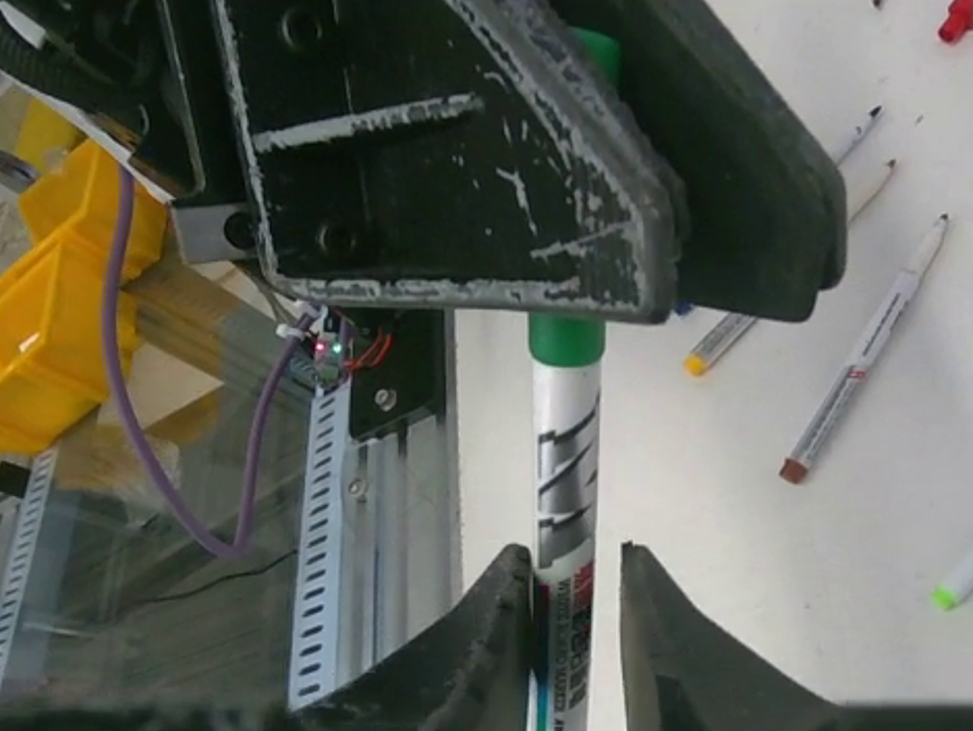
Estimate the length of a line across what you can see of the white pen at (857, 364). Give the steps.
Real size ≈ 13.2 cm
Opposite edges: (788, 481), (947, 216)
Size in pixels = √((947 - 788)² + (481 - 216)²) = 309 px
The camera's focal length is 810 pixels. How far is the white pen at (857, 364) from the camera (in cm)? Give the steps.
Distance = focal length × real size / size in pixels = 810 × 13.2 / 309 = 34.6 cm
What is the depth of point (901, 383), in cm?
32.6
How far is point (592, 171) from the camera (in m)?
0.078
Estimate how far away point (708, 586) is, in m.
0.338
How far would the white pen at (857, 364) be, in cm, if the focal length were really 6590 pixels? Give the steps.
Distance = focal length × real size / size in pixels = 6590 × 13.2 / 309 = 281.5 cm
